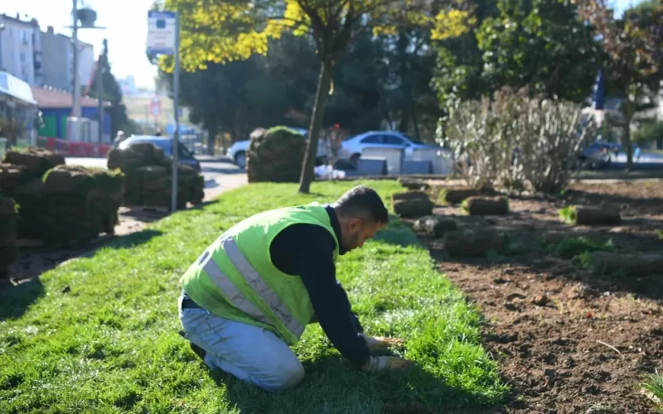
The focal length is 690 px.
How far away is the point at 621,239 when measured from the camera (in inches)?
289

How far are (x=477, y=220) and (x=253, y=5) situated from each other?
6.60m

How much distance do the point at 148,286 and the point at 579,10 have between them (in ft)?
51.3

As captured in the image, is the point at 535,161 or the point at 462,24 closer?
the point at 535,161

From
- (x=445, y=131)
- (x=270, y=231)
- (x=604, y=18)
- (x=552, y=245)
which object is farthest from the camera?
(x=604, y=18)

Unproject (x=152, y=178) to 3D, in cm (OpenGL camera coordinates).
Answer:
(-328, 52, -1259)

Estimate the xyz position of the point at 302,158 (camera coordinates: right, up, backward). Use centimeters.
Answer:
(-78, 132, -1866)

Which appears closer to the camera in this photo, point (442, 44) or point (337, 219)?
point (337, 219)

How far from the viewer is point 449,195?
11.7 metres

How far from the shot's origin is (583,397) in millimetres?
3334

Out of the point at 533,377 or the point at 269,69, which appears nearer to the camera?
the point at 533,377

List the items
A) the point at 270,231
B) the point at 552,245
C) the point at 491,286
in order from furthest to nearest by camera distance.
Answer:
the point at 552,245
the point at 491,286
the point at 270,231

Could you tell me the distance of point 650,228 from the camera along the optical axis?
8078 mm

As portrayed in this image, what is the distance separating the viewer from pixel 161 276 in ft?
19.8

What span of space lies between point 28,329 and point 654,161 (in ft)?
114

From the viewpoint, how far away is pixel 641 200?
11.5 meters

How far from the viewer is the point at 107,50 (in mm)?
61969

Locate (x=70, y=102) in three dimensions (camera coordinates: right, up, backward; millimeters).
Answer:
(-18072, 7269, -47688)

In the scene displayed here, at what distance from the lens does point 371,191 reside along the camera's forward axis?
3582 mm

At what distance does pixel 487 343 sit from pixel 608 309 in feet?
3.82

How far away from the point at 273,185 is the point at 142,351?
12.6 metres

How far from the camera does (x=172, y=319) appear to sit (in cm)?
472

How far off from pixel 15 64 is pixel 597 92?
101 ft
